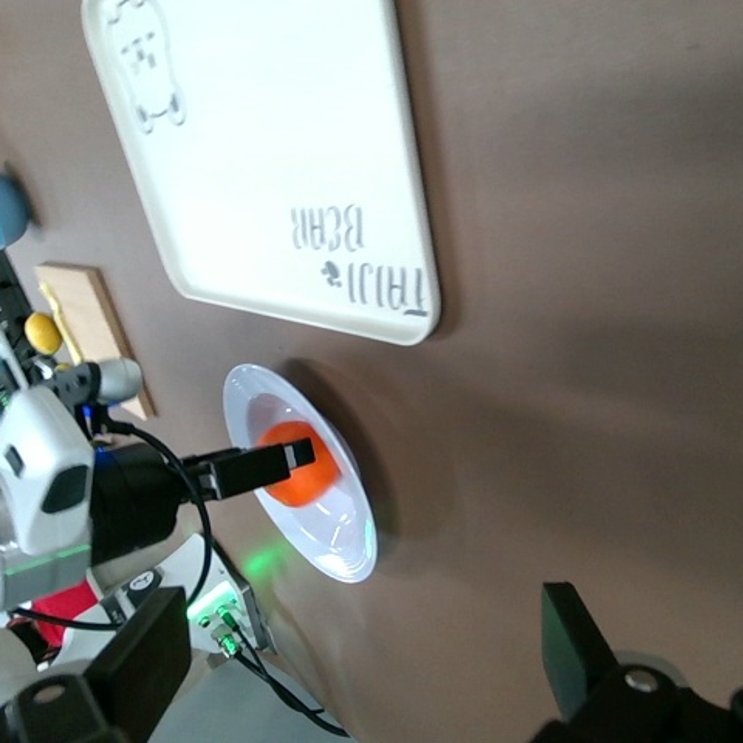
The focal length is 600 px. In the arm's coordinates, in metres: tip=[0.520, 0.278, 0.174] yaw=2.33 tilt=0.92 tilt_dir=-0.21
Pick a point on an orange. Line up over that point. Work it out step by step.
Orange: pixel (311, 480)
Where the gripper would land: (668, 357)
Error right in the picture ≈ -0.241 m
Error up in the picture ≈ -0.210 m
Picture right, in the arm's axes = (cos(yaw), sin(yaw)) = (cos(2.33), sin(2.33)) = (-0.688, 0.725)
Picture up, in the arm's axes = (-sin(yaw), cos(yaw)) = (-0.725, -0.688)
Move = error right × picture right + error up × picture up = -0.241 × (-0.688, 0.725) + (-0.210) × (-0.725, -0.688) = (0.318, -0.030) m
New position = tip + move = (0.520, 0.278) + (0.318, -0.030) = (0.838, 0.248) m
Distance to move = √(0.318² + (-0.030)²) = 0.319 m
Lined up before moving (within 0.02 m)? 0.319 ≥ 0.02, so no
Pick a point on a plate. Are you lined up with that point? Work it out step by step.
Plate: pixel (332, 530)
Where the gripper would land: (668, 357)
Error right in the picture ≈ -0.248 m
Error up in the picture ≈ -0.292 m
Picture right, in the arm's axes = (cos(yaw), sin(yaw)) = (cos(2.33), sin(2.33)) = (-0.688, 0.725)
Picture up, in the arm's axes = (-sin(yaw), cos(yaw)) = (-0.725, -0.688)
Move = error right × picture right + error up × picture up = -0.248 × (-0.688, 0.725) + (-0.292) × (-0.725, -0.688) = (0.382, 0.021) m
New position = tip + move = (0.520, 0.278) + (0.382, 0.021) = (0.902, 0.299) m
Distance to move = √(0.382² + 0.021²) = 0.383 m
Lined up (within 0.02 m)? 0.383 ≥ 0.02, so no
